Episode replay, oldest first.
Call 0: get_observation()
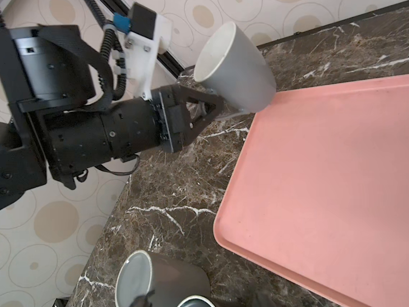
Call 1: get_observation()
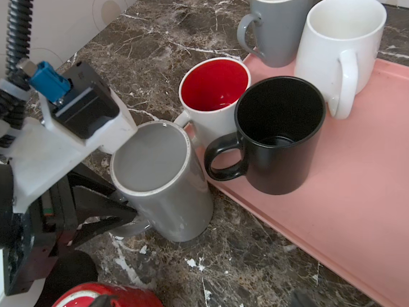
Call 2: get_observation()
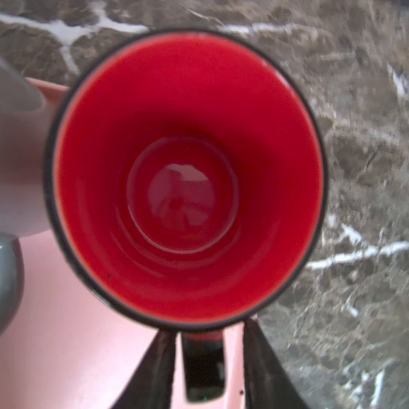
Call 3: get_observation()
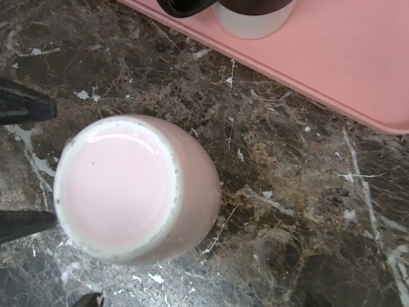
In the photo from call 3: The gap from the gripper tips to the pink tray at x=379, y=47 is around 22.2 centimetres.
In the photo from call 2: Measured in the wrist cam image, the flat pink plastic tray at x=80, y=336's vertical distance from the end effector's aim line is 4.6 centimetres down.
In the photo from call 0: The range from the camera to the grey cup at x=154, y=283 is 29.1 centimetres.
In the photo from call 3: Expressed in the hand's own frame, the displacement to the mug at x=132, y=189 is 2.5 centimetres to the left, 3.8 centimetres up and 1.9 centimetres forward.
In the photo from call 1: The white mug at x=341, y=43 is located 28.3 centimetres from the end effector's fingertips.
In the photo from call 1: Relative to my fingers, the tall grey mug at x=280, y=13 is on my right.
